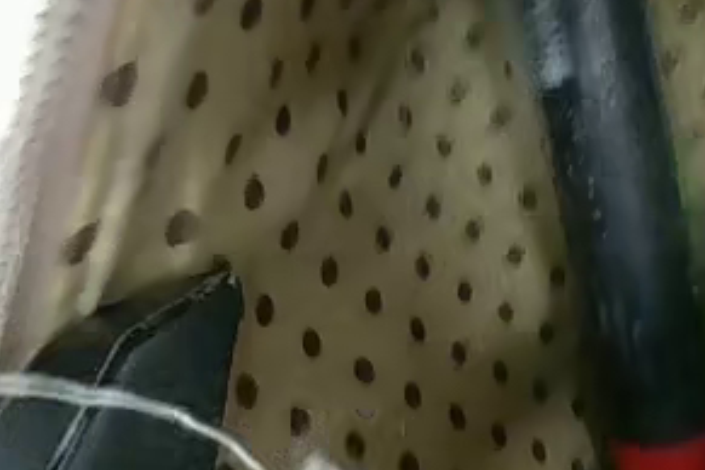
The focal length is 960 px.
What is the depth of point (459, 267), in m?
0.146
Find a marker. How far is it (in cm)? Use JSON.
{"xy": [604, 192], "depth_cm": 14.9}
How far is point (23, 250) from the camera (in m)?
0.074
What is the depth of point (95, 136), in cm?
7.5
